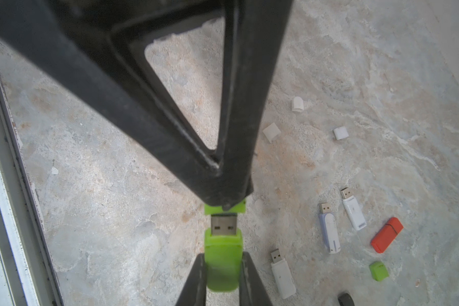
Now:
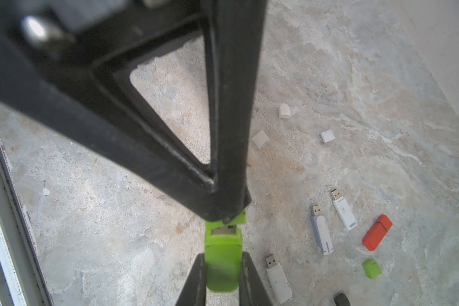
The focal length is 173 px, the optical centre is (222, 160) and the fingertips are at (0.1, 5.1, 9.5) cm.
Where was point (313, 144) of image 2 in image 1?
[326, 140]
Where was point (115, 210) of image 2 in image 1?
[122, 194]
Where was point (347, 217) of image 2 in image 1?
[356, 217]
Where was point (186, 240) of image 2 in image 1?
[192, 228]
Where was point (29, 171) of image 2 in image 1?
[39, 149]
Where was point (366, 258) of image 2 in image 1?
[373, 260]
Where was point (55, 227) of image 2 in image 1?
[62, 207]
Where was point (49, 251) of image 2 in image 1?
[56, 229]
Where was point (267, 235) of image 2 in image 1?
[274, 229]
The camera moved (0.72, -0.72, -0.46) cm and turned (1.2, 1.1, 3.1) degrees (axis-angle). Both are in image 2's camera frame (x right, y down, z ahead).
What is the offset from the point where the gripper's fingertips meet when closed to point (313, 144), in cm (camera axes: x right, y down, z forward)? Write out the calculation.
Match in image 1: (326, 140)
Lens distortion: small
With the camera's turn undone = (326, 140) rotated by (-1.2, -1.1, -3.1) degrees = (320, 138)
Shift in x = 320 - 313 = 7 px, too small to triangulate
Depth ~ 27.1 cm
Right of the camera = (x - centre x) * depth / focal length = (313 - 222) * 27.1 / 173 = 14.3 cm
Down from the camera = (y - centre y) * depth / focal length = (144 - 160) * 27.1 / 173 = -2.5 cm
Offset = (right, down, depth) - fingertips = (14.3, -2.5, 27.1) - (0.1, 5.1, 9.5) = (14.2, -7.6, 17.6) cm
Would the fingertips close on that exact spot? no
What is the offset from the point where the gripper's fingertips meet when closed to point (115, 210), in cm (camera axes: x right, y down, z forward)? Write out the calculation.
Match in image 1: (122, 194)
Lens distortion: small
With the camera's turn undone = (122, 194) rotated by (-1.2, -1.1, -3.1) degrees = (119, 204)
Shift in y = 204 - 210 = -6 px, too small to triangulate
Depth ~ 19.9 cm
Right of the camera ~ -12.2 cm
Down from the camera ~ 5.3 cm
Offset = (right, down, depth) - fingertips = (-12.2, 5.3, 19.9) - (0.1, 5.1, 9.5) = (-12.3, 0.2, 10.4) cm
Would the fingertips close on that exact spot? no
